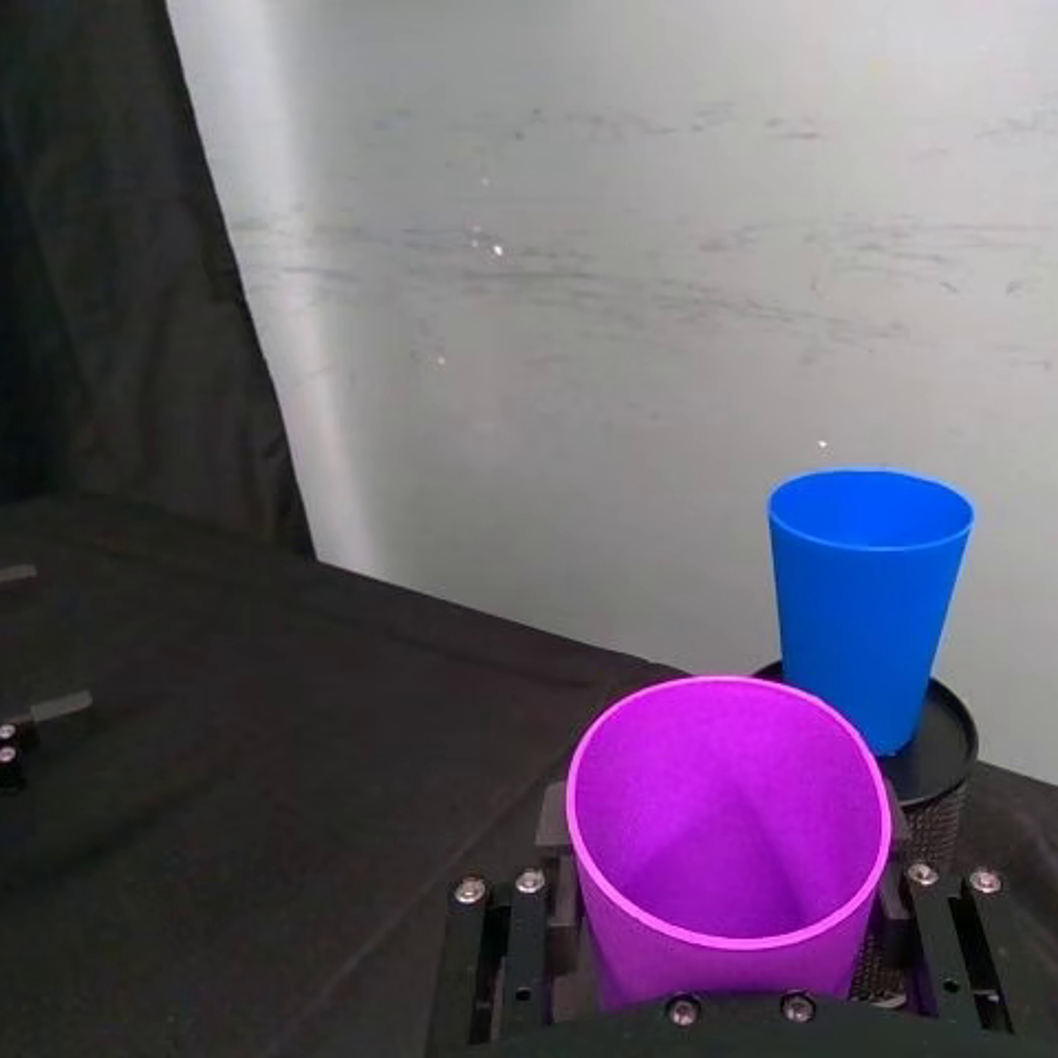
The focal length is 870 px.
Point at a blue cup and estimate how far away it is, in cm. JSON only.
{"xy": [865, 598], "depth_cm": 25.1}
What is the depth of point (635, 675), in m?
0.491
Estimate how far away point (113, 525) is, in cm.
69.6
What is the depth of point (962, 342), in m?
0.639
